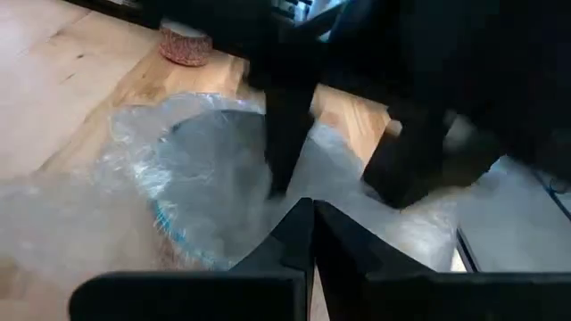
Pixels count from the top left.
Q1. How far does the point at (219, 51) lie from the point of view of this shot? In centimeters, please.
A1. Roughly 34.2 cm.

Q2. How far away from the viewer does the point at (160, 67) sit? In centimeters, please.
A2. Roughly 28.6 cm.

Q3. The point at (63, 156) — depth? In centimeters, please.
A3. Roughly 19.0 cm.

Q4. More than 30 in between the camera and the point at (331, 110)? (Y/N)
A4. N.

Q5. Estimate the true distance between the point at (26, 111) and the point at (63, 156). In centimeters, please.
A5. Roughly 5.0 cm.

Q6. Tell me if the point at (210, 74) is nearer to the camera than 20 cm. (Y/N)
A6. N.

